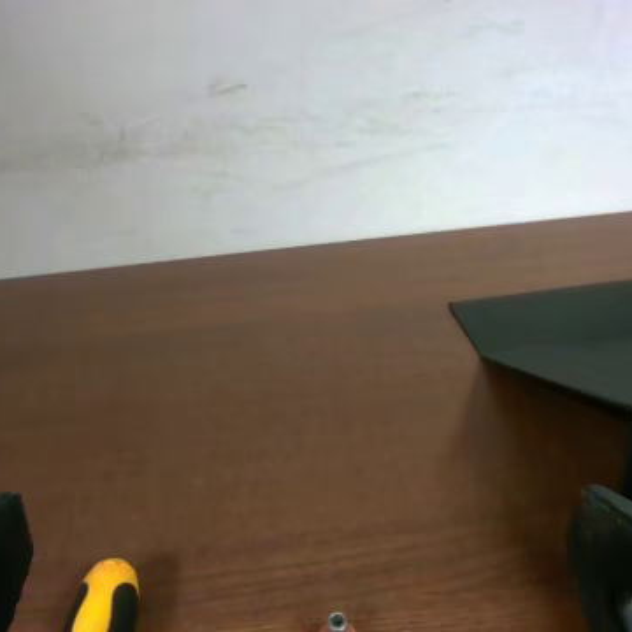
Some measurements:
Tell me how much farther the gripper must advance to line up with the yellow-handled screwdriver.
[A] 5.3cm
[B] 10.2cm
[C] 19.6cm
[D] 37.6cm
B
How far to the side of the end effector does the yellow-handled screwdriver lie?
[A] left: 8.0cm
[B] right: 8.0cm
A
Up or down, going by the wrist camera, to point the end effector at the yellow-handled screwdriver?
[A] up
[B] down
B
